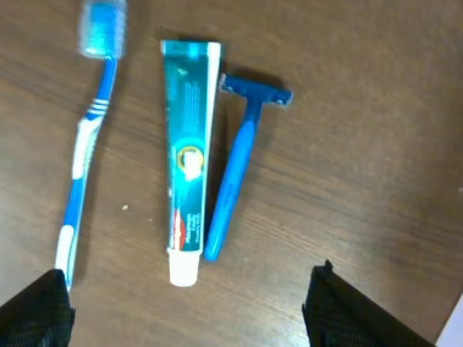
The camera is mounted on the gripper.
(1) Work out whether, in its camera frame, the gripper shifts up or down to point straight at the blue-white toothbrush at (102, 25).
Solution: Up
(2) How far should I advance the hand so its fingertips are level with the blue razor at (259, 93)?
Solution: 15.3 cm
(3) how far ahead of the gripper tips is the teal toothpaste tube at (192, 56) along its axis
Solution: 16.2 cm
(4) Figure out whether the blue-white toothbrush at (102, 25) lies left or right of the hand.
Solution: Left
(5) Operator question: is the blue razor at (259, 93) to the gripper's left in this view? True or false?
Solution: False
